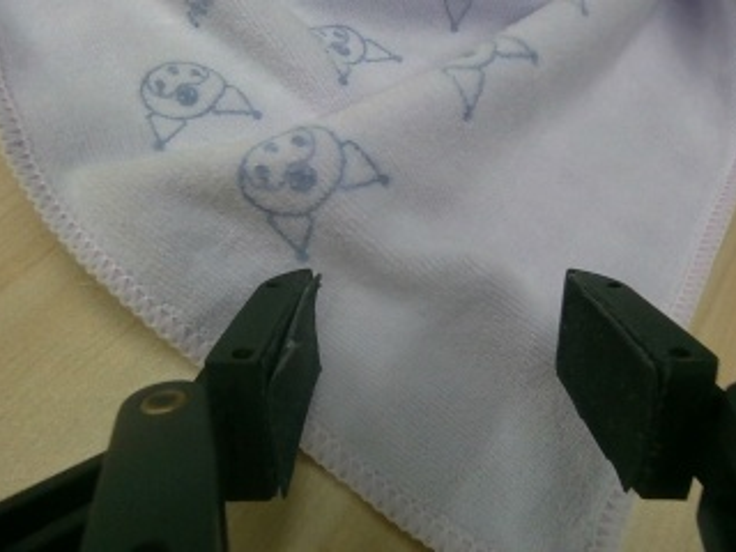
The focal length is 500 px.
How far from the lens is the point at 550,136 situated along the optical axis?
14.5cm

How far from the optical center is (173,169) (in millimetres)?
103

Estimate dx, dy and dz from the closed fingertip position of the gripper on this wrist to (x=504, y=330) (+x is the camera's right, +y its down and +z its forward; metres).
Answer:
(0.012, 0.004, -0.012)

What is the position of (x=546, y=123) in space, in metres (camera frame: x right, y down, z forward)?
(0.054, -0.046, 0.147)

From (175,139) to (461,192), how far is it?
0.067 metres

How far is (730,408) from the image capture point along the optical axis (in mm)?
61

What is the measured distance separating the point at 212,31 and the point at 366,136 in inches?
2.24

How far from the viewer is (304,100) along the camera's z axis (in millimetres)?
131

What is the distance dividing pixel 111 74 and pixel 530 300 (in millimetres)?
107

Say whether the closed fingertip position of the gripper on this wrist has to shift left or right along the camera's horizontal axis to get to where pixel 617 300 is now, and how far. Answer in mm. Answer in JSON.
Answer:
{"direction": "right", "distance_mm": 26}

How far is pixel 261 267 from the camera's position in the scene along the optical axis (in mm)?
100

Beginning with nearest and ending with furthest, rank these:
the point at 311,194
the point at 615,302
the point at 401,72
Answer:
the point at 615,302, the point at 311,194, the point at 401,72

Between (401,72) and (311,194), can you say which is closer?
(311,194)

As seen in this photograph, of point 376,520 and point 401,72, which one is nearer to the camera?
point 376,520

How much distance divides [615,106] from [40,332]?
172mm

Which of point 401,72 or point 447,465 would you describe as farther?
point 401,72

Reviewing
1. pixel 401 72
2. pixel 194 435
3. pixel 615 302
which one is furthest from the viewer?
pixel 401 72

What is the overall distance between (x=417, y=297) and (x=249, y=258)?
0.113ft

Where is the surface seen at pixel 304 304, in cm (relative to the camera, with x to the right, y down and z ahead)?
(-1.1, 0.5, 8.7)

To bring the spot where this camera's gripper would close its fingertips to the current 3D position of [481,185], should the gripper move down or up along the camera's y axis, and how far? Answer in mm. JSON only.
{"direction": "up", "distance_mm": 30}

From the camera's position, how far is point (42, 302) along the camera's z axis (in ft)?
0.346

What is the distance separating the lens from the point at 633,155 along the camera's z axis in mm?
151

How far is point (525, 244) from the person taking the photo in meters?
0.120

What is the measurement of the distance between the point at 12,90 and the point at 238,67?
0.163 feet

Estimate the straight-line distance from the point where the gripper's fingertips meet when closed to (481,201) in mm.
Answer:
31

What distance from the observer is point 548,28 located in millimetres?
151

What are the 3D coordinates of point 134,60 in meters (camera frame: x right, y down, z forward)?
(-0.056, -0.052, 0.121)
